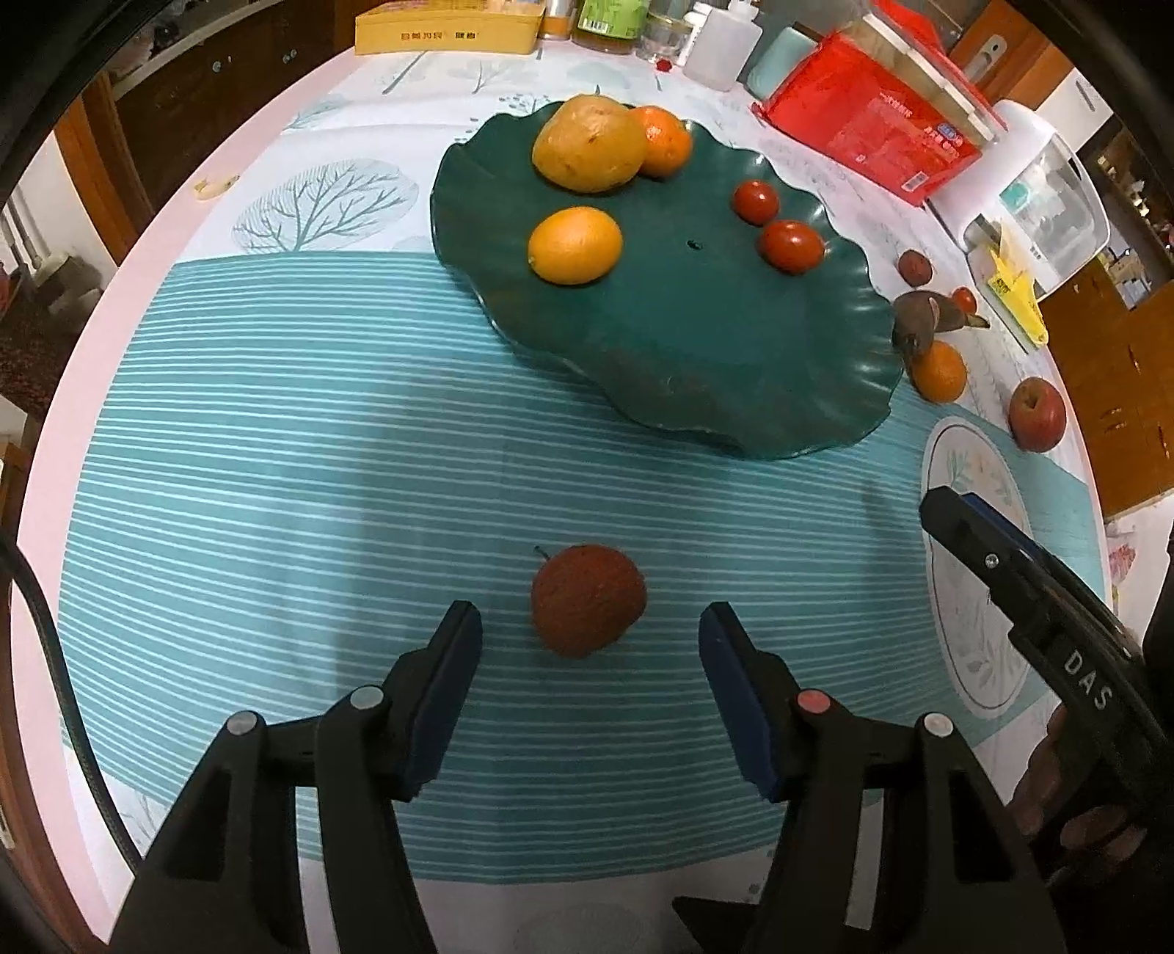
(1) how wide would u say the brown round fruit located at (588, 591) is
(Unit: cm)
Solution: 3.1
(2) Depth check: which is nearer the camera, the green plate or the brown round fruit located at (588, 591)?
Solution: brown round fruit
